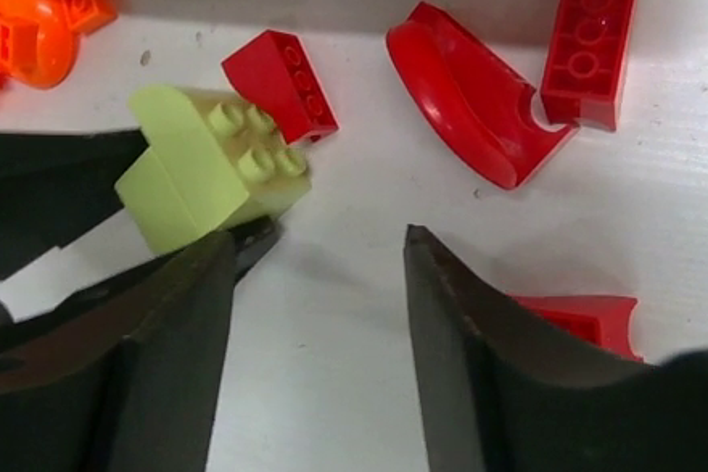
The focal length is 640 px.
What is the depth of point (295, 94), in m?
0.17
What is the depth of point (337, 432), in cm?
19.3
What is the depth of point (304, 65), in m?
0.19
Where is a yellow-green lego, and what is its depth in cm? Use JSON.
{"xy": [218, 169], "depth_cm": 16.7}
